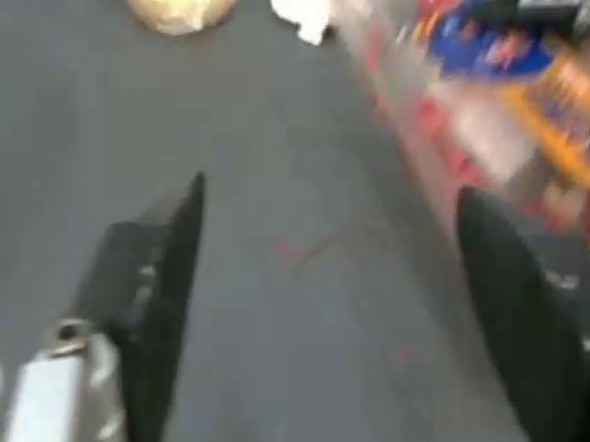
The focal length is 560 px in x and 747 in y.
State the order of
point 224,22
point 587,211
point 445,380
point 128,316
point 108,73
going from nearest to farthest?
1. point 128,316
2. point 587,211
3. point 445,380
4. point 108,73
5. point 224,22

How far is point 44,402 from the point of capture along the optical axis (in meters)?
0.069

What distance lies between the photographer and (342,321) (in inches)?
9.37

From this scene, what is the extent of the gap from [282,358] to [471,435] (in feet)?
0.248

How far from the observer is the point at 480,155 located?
0.213 meters

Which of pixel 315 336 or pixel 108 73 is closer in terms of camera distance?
pixel 315 336

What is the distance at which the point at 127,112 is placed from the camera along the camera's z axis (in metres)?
0.307

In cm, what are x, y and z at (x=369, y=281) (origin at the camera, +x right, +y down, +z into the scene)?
(3.4, 2.1, 25.8)

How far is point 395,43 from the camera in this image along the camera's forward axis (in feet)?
0.856

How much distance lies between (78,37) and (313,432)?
254 millimetres

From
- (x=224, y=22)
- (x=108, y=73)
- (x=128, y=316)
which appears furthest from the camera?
(x=224, y=22)

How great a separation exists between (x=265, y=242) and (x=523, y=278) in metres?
0.170

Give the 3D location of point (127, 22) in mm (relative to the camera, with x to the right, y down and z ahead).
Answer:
(-113, -101, 374)

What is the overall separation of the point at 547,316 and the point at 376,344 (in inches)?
5.73

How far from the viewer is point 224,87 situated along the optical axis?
1.131 feet

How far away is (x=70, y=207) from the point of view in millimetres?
248

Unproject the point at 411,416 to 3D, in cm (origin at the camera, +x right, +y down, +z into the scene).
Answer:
(4.4, 5.6, 21.3)

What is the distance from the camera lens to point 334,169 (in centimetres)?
31.1

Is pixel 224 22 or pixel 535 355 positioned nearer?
pixel 535 355

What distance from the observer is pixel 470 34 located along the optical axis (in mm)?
248

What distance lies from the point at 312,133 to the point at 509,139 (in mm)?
139

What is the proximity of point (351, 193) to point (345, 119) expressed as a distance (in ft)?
0.205

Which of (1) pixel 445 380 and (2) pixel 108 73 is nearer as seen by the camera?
(1) pixel 445 380
